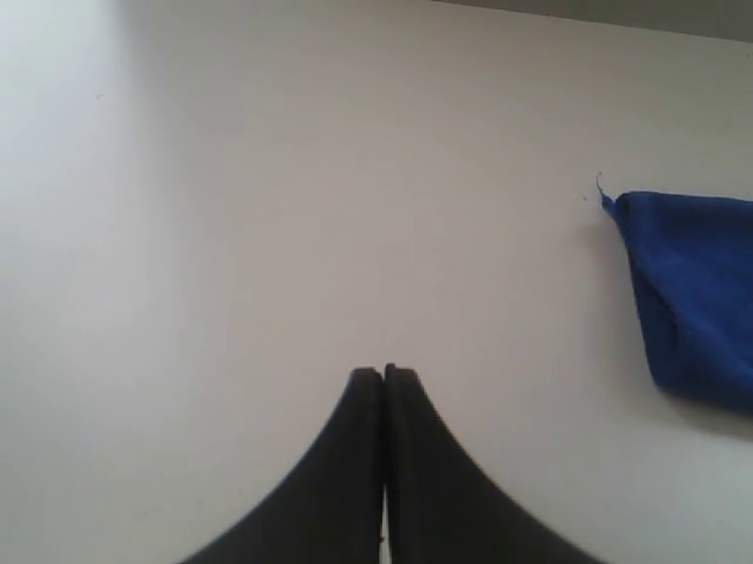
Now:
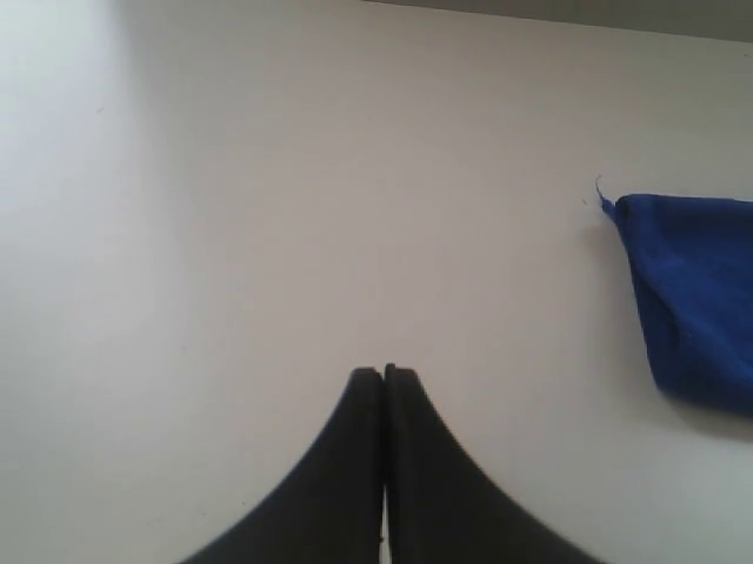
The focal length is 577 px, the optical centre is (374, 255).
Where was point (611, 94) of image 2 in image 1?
[611, 92]
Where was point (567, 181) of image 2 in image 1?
[567, 178]
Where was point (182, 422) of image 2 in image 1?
[181, 416]
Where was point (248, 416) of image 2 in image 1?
[247, 411]
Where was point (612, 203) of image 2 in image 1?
[612, 200]
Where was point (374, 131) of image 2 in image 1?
[374, 126]
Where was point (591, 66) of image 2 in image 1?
[592, 63]
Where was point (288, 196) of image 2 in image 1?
[288, 191]
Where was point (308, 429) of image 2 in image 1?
[307, 424]
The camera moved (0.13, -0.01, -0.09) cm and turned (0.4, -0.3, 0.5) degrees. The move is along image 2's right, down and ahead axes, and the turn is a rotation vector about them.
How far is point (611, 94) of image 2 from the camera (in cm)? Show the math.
Match in image 1: (611, 92)
Lens distortion: small
Without the rotation = (611, 92) rotated by (-0.4, 0.3, -0.5) degrees = (613, 94)
Parallax in x = 613 − 611 = 2 px, too small to triangulate
Depth ≈ 54.0 cm
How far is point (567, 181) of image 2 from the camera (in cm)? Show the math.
Match in image 1: (567, 178)
Lens distortion: small
Without the rotation = (567, 178) rotated by (-0.4, 0.3, -0.5) degrees = (570, 180)
Parallax in x = 570 − 567 = 3 px, too small to triangulate
Depth ≈ 42.6 cm
